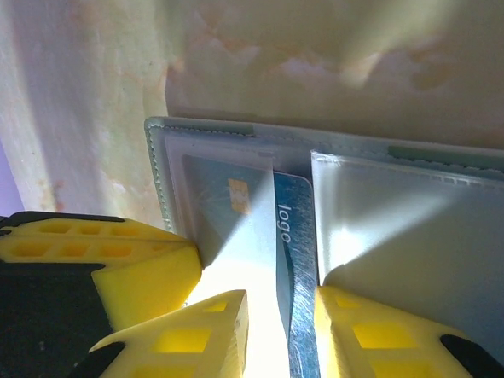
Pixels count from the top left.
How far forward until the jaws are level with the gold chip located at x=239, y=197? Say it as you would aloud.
two centimetres
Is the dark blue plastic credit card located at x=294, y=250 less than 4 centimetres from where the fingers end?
yes
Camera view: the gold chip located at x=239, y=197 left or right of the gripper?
left
